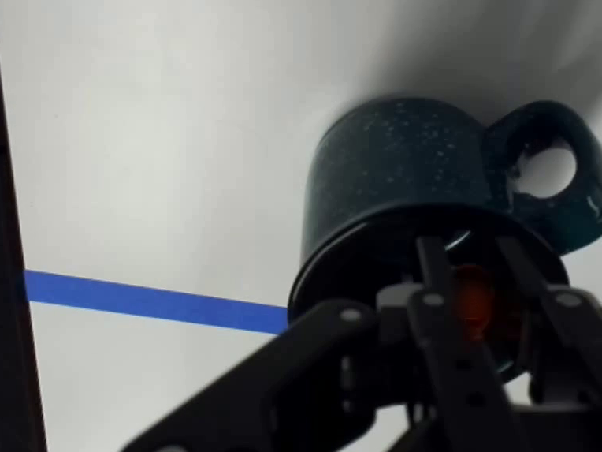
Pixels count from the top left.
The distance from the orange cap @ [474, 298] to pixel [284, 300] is 19.1 centimeters.
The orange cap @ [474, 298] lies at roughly 15.9 centimeters from the camera.
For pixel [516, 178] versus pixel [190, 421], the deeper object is pixel [516, 178].
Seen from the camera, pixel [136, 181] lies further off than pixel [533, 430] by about 20.2 centimeters.
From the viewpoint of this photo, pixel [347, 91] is 25.5 centimeters away.
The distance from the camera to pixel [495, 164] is 22.6 centimeters.
